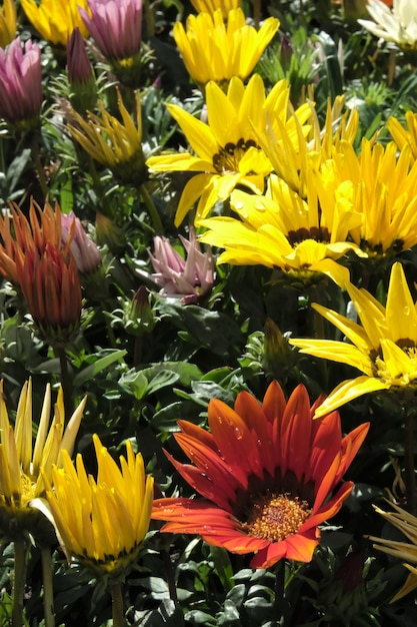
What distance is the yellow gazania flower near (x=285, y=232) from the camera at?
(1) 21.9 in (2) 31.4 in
1
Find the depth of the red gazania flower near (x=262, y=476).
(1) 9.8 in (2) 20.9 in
2
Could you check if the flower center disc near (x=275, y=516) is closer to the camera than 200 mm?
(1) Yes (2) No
2
